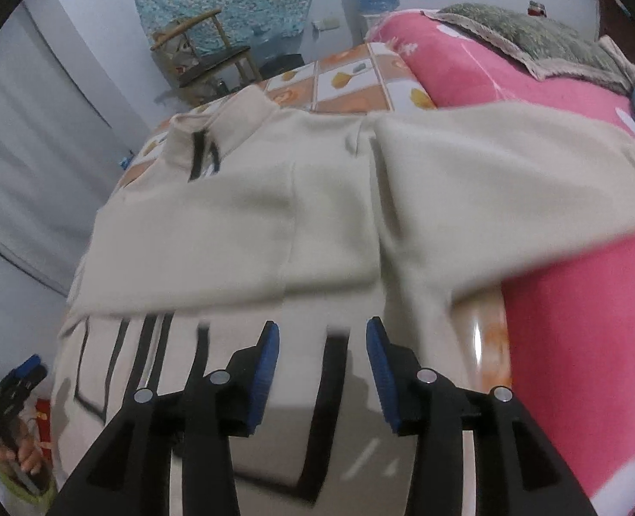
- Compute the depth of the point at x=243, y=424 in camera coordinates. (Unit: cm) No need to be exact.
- 6 cm
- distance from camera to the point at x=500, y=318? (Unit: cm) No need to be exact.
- 13 cm
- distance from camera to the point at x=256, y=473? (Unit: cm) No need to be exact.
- 13 cm
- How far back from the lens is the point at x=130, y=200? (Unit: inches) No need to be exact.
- 14 in
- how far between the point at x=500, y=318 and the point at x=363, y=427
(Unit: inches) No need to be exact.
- 4 in
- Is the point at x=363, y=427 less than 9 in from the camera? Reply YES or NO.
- YES
